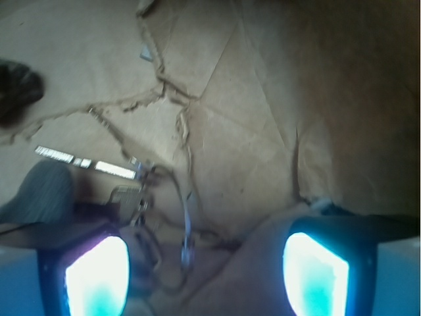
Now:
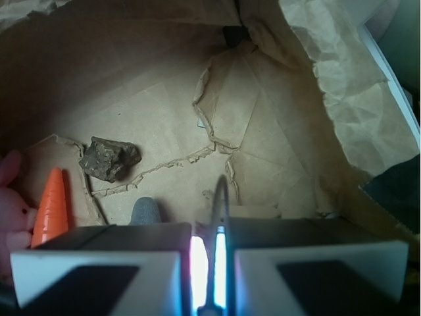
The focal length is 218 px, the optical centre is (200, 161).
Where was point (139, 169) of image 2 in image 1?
[37, 112]
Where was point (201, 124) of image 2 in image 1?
[147, 54]
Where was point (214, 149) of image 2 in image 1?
[161, 95]
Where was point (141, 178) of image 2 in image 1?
[38, 126]
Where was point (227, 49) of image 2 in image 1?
out of view
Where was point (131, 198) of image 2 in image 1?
[18, 157]
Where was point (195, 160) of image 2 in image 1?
[130, 108]
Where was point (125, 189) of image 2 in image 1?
[10, 142]
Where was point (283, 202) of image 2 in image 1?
[251, 182]
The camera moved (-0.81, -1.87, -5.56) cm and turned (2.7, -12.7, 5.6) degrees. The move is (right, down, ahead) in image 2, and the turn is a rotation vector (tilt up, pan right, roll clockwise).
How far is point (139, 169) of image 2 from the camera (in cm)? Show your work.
Same point in image 1: (37, 112)
Lens distortion: too large to triangulate
Depth ≈ 17.1 cm
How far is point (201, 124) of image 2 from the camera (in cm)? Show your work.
Same point in image 1: (147, 54)
Lens distortion: small
With the camera's turn undone = (147, 54) rotated by (-2.7, 12.7, -5.6) degrees = (188, 73)
Disparity in y = 73 - 124 = -51 px
Pixels from centre = 73 - 161 = -88 px
Depth = (focal length × move down - pixels from centre × move ahead) / disparity = (218 × (-1.87) - (-88) × (-5.56)) / (-51) = (-407.66 - 489.28) / (-51) = -896.94 / (-51) = 17.6 cm
